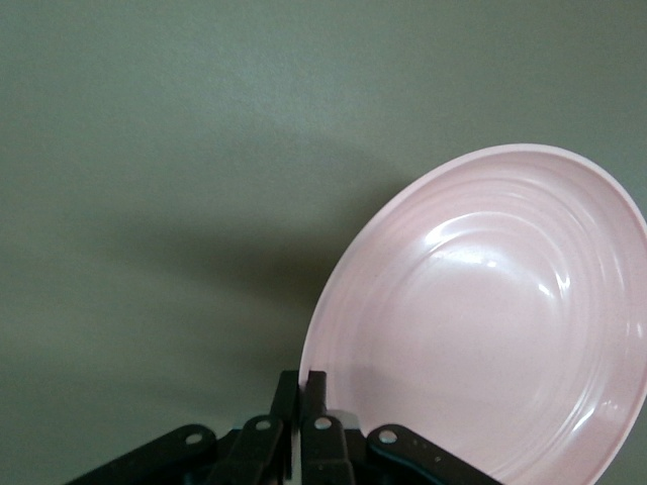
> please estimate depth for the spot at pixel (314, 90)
0.24 m
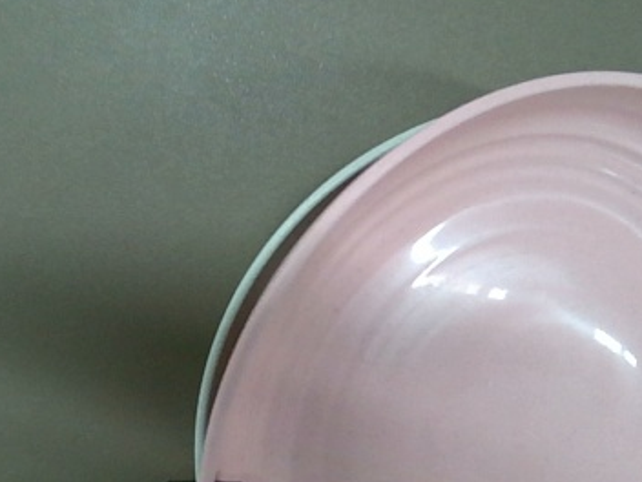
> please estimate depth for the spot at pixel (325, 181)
0.21 m
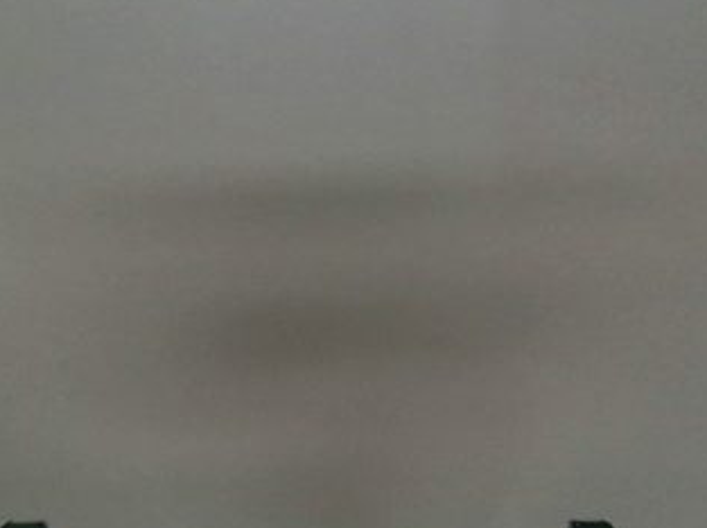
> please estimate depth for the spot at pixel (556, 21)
0.55 m
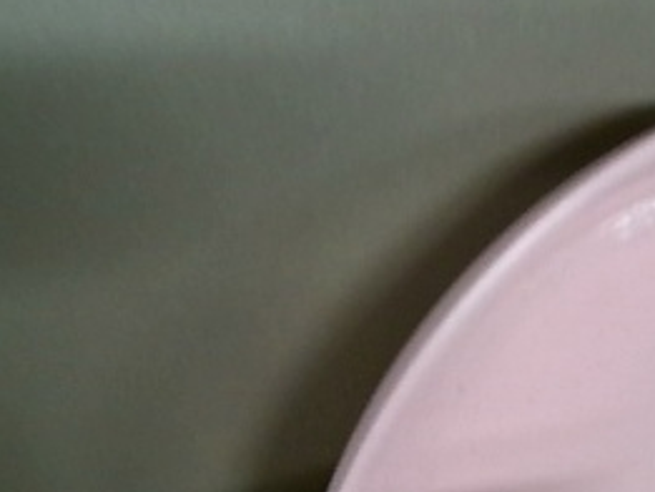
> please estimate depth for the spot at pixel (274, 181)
0.16 m
